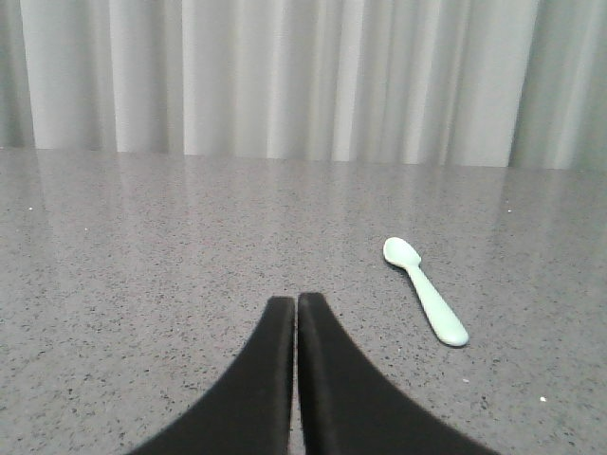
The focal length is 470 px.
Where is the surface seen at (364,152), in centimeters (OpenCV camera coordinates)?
(12.8, -10.0, 85.0)

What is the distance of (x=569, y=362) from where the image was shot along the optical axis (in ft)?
1.030

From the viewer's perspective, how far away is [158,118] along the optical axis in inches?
32.98

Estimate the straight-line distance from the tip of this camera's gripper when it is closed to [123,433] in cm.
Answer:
17.4

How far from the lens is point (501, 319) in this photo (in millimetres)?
359

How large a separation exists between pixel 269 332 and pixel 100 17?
82.6 centimetres

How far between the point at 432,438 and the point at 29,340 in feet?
1.049

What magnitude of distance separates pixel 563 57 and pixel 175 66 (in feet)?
2.137

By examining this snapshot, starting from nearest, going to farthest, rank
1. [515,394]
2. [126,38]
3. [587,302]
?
1. [515,394]
2. [587,302]
3. [126,38]

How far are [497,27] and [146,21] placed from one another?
0.573 metres

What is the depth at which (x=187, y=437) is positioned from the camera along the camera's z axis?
62 mm

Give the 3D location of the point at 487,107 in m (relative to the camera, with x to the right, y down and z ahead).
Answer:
(0.332, -0.171, 0.810)

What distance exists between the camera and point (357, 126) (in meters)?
0.815

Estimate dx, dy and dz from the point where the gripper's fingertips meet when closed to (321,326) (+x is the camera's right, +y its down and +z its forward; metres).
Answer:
(0.006, -0.005, -0.022)

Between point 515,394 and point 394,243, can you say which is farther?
point 394,243

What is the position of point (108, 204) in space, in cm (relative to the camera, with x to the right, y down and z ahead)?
(-22.1, -0.3, 56.2)

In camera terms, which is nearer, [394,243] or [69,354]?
[69,354]

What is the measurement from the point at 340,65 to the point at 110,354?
61.7cm

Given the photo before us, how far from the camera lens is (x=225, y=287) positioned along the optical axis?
15.20 inches

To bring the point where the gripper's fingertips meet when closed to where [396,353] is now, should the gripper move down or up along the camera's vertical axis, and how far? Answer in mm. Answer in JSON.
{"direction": "down", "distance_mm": 68}

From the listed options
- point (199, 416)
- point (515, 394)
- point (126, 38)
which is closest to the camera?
point (199, 416)

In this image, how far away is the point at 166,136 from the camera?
0.852 meters

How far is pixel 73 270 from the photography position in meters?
0.404

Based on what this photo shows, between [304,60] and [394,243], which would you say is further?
[304,60]

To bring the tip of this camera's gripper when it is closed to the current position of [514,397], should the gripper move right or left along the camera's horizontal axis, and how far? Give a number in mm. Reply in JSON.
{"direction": "right", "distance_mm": 130}

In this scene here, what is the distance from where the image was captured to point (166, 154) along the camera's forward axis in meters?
0.801

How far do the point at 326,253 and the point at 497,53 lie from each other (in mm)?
535
